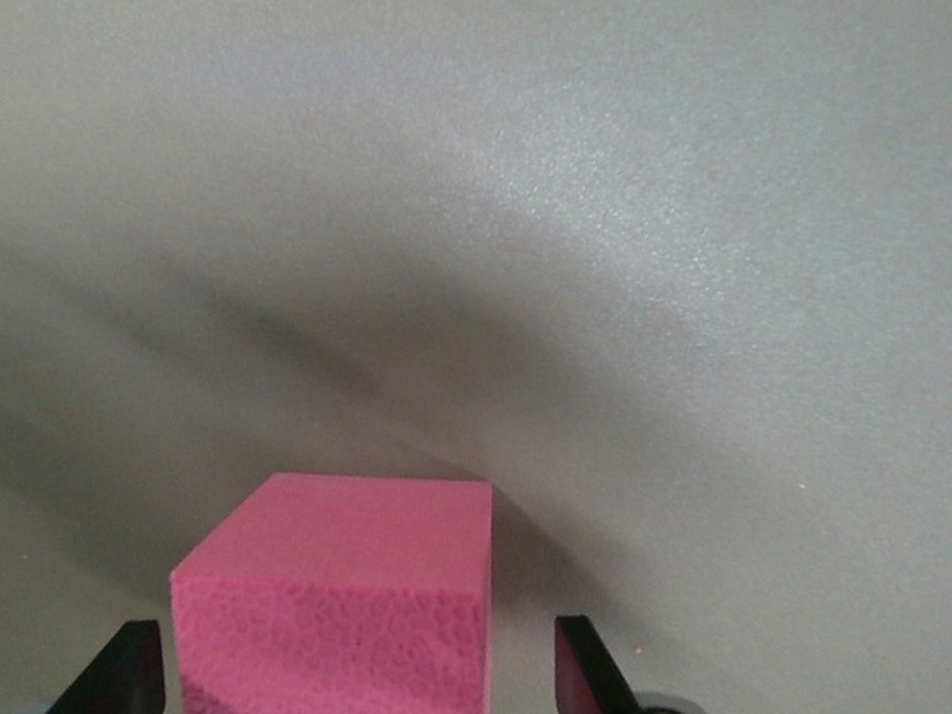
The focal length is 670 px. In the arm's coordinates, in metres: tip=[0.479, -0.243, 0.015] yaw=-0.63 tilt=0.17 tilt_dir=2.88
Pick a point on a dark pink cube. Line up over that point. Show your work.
Dark pink cube: at (340, 635)
Going straight down, the gripper lands at: (360, 628)
Gap right in the image ≈ 0.005 m (as if seen from straight overhead; perspective puts the point's pixel left of the landing spot)
Gap up in the image ≈ 0.021 m
Image right, in the arm's axes = (cos(yaw), sin(yaw)) = (cos(-0.63), sin(-0.63)) = (0.808, -0.589)
Image up, in the arm's axes = (-sin(yaw), cos(yaw)) = (0.589, 0.808)
Move = gap right × image right + gap up × image up = 0.005 × (0.808, -0.589) + 0.021 × (0.589, 0.808) = (0.016, 0.014) m
Goal = tip + move = (0.479, -0.243) + (0.016, 0.014) = (0.495, -0.229) m
Distance to move = √(0.016² + 0.014²) = 0.021 m
Lined up to begin with (within 0.02 m)? 0.021 ≥ 0.02, so no
